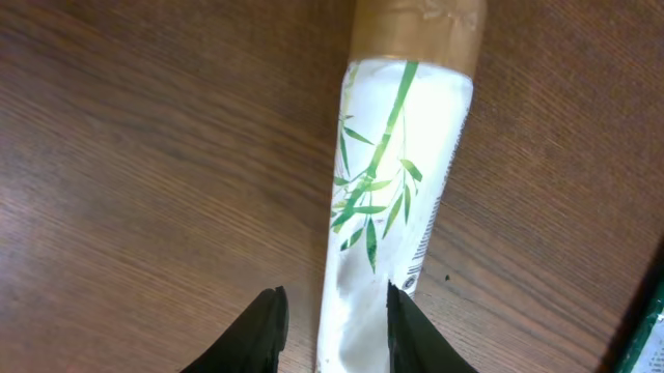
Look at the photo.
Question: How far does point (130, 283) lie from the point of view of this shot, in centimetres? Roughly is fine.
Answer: 17 centimetres.

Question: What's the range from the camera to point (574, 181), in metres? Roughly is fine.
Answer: 0.17 metres.

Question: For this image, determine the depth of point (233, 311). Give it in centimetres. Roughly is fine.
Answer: 18 centimetres.

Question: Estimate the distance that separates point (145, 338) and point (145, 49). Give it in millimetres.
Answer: 149 millimetres.

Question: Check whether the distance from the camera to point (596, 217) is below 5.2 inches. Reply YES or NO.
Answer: NO.

